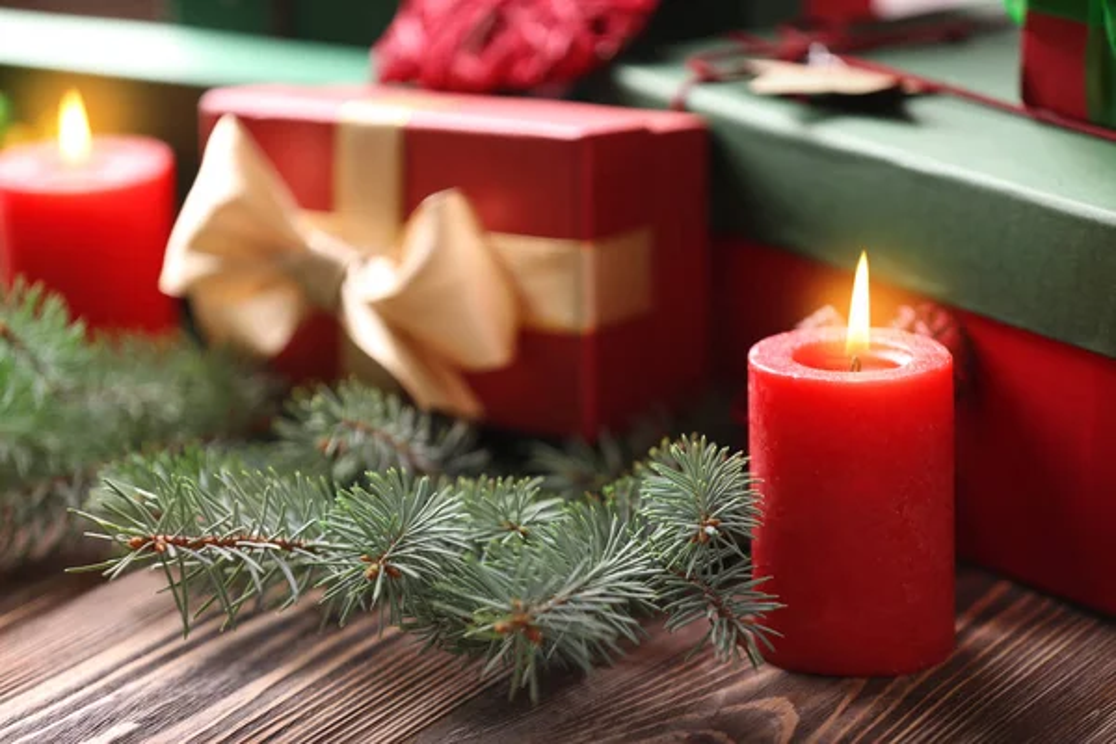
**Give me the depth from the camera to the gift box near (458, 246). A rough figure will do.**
It's 80 cm away.

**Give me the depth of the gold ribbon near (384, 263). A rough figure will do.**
It's 82 cm away.

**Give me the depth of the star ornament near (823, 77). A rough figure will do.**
It's 81 cm away.

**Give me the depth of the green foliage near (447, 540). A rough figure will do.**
It's 69 cm away.

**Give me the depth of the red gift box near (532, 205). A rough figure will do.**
It's 80 cm away.

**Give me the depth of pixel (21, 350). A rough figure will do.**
It's 81 cm away.

